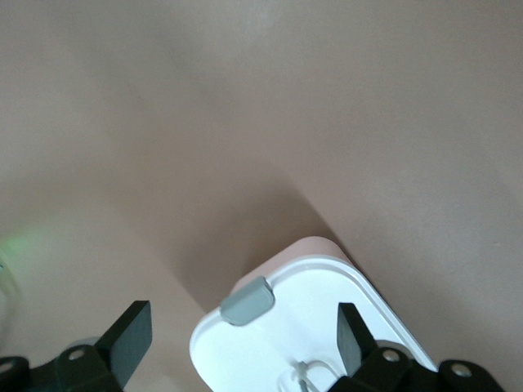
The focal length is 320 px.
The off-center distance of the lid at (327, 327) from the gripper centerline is 3.1 inches right.
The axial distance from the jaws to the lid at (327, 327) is 6.8 inches.
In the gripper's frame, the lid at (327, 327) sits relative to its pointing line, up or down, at 3.7 inches down.
